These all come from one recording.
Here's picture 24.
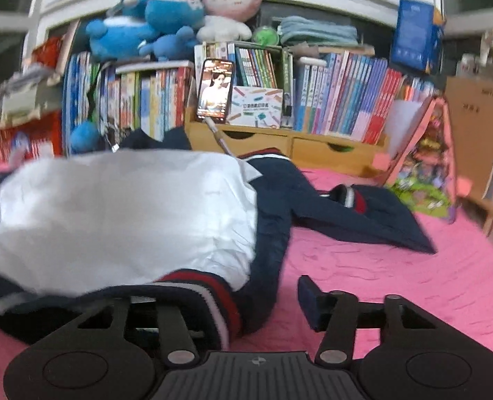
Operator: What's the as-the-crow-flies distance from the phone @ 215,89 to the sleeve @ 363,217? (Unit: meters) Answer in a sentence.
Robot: The distance is about 0.455 metres.
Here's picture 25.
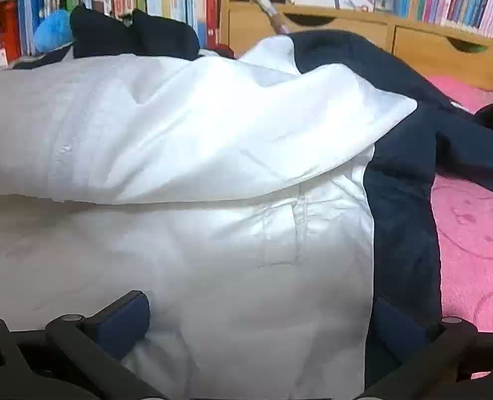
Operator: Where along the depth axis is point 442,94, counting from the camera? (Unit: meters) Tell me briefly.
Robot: About 0.288 metres from the camera.
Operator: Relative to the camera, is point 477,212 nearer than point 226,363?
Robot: no
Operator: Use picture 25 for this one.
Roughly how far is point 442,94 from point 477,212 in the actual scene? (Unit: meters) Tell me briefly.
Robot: Just about 0.126 metres.
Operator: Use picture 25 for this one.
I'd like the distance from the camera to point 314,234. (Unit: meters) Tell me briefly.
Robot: 0.178 metres, roughly.
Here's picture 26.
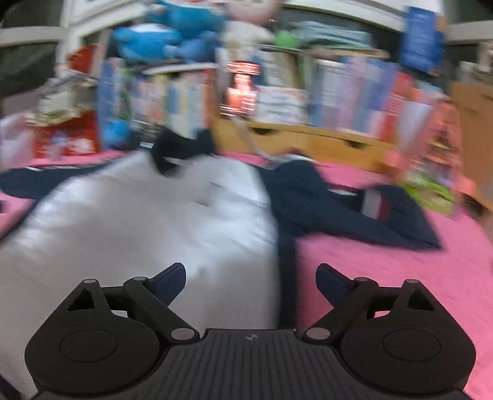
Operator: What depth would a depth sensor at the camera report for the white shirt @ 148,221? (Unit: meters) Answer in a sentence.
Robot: The white shirt @ 148,221 sits about 0.261 metres away.
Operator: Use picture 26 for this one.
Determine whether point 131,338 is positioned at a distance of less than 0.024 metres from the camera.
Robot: no
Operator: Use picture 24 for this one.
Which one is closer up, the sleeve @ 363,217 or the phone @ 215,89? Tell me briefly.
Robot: Going with the sleeve.
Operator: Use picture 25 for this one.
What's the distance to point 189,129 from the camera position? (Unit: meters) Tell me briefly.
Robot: 0.182 metres from the camera.
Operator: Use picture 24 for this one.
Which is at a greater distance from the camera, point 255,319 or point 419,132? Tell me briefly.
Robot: Looks like point 419,132.
